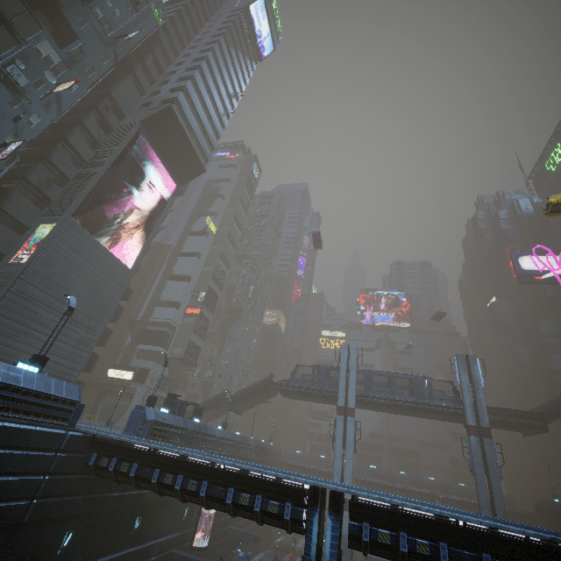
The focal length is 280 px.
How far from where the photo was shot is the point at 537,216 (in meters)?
73.4

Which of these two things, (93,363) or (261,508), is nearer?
(261,508)

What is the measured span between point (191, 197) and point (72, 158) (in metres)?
43.3

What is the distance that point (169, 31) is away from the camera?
41.5 meters

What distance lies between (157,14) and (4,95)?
85.4 feet

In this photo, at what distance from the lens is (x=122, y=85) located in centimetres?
3375

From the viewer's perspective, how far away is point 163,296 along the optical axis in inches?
2157

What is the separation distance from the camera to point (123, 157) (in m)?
50.2

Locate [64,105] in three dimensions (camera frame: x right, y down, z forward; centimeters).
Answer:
(-1999, -1618, 2595)

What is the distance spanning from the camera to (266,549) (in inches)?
1727

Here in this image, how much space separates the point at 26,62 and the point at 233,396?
135ft

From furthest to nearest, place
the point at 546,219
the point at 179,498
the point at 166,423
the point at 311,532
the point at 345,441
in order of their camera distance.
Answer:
the point at 546,219, the point at 345,441, the point at 166,423, the point at 179,498, the point at 311,532

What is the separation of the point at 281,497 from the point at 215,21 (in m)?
69.0

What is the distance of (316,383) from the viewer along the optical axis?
3816 centimetres

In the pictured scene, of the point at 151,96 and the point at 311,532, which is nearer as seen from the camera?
the point at 311,532

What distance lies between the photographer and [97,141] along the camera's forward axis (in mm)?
30891

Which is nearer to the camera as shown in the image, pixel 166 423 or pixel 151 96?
pixel 166 423

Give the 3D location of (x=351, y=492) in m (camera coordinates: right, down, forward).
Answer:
(2.80, 8.40, 11.12)

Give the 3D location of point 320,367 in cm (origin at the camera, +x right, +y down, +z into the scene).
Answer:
(556, 1216, 3909)

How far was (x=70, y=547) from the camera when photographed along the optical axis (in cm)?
1471

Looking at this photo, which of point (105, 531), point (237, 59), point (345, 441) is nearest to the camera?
point (105, 531)

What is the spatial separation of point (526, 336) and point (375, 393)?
54900 millimetres

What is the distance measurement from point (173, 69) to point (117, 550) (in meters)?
53.1
